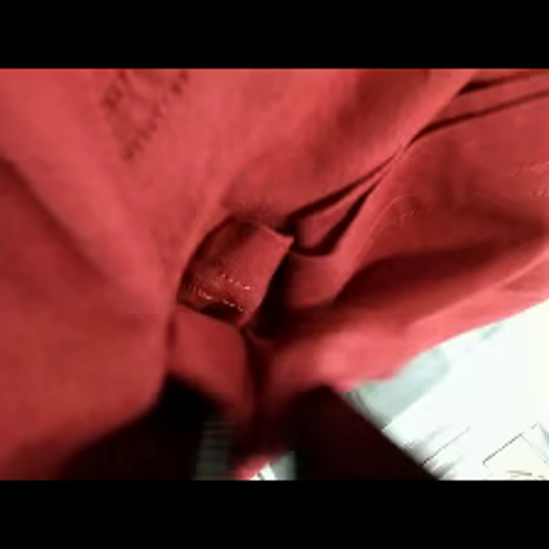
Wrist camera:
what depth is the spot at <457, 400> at 318 millimetres
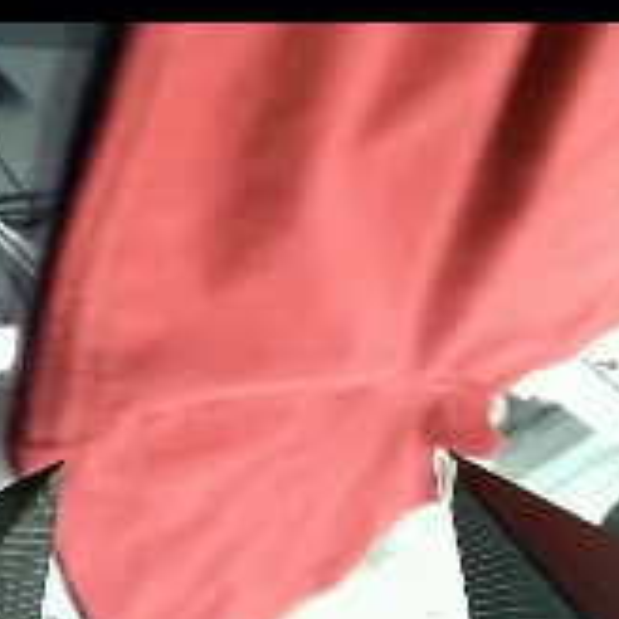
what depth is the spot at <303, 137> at 220 millimetres
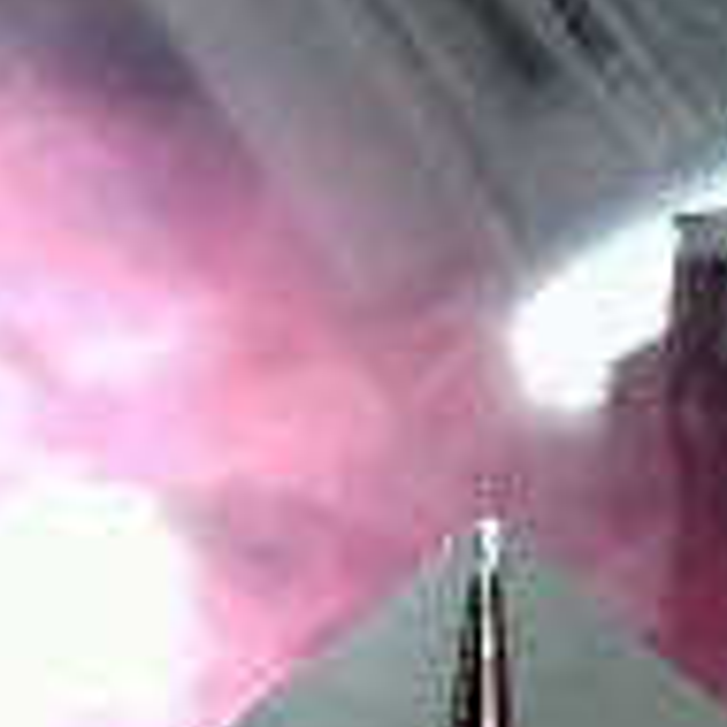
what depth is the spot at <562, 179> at 852 millimetres
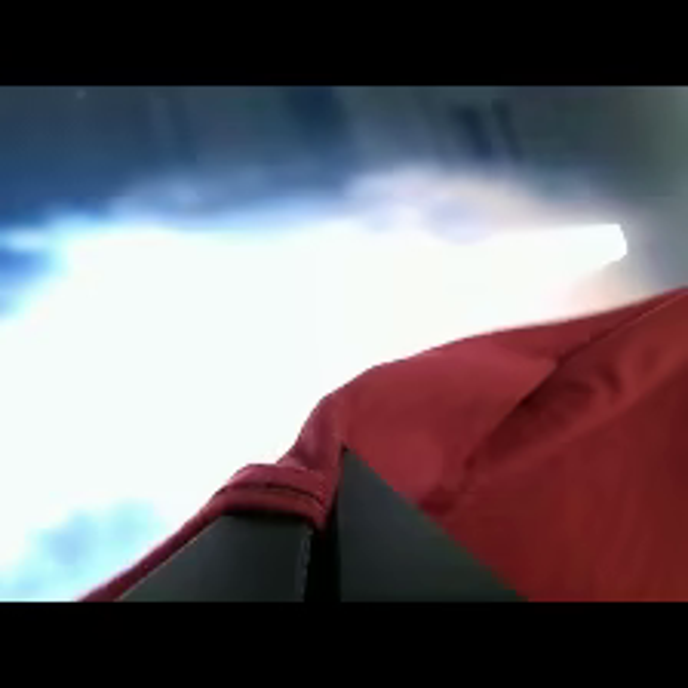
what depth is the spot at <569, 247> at 619 millimetres
